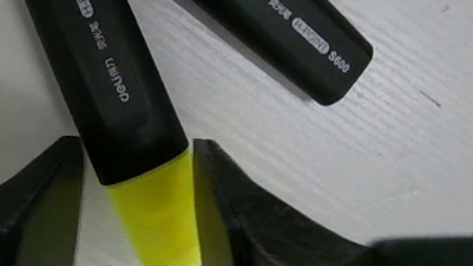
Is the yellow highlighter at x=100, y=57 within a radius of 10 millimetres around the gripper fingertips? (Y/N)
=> N
